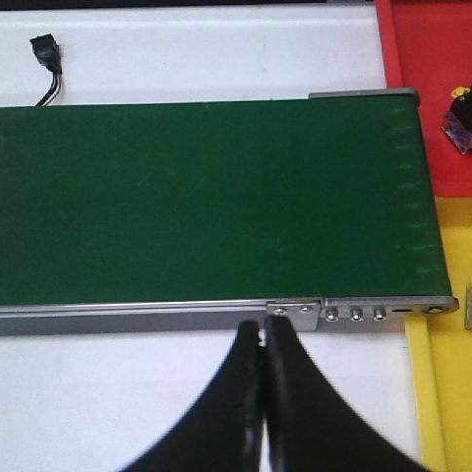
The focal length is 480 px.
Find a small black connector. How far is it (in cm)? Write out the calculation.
Pixel: (44, 46)
Edge pixels: (42, 35), (52, 72)
Apparent span = √((52 - 42)² + (72 - 35)²) = 38 px
Physical span ≈ 3.7 cm
Depth = focal length × physical span / apparent span = 480 × 3.7 / 38 = 46.7 cm
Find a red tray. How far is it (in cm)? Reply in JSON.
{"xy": [434, 39], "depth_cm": 46.0}
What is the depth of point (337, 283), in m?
0.29
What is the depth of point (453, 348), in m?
0.34
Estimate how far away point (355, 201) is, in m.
0.31
